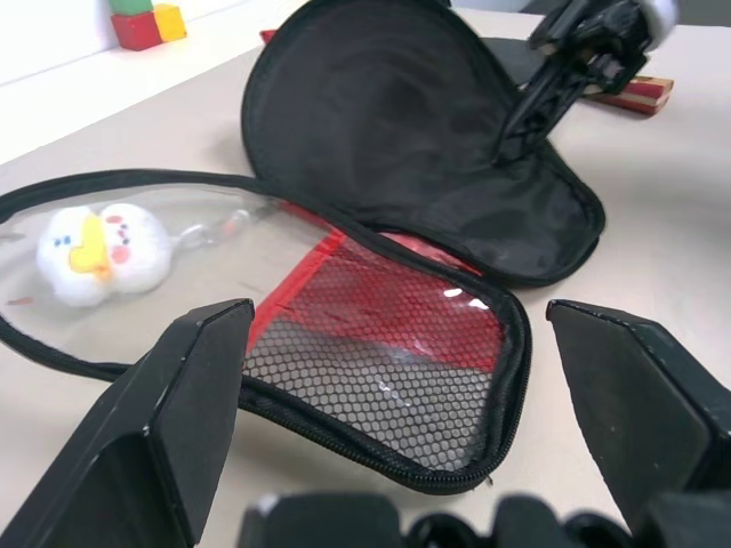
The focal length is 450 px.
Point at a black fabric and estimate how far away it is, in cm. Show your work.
Position in the image: (379, 102)
Edges: (264, 50), (600, 205)
Apparent size = √((600 - 264)² + (205 - 50)²) = 370 px
Physical size ≈ 24.7 cm
Depth = focal length × physical size / apparent size = 450 × 24.7 / 370 = 30.0 cm
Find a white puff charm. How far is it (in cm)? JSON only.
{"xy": [93, 257], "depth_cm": 23.2}
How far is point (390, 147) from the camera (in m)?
0.327
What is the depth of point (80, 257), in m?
0.230
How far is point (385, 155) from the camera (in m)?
0.322
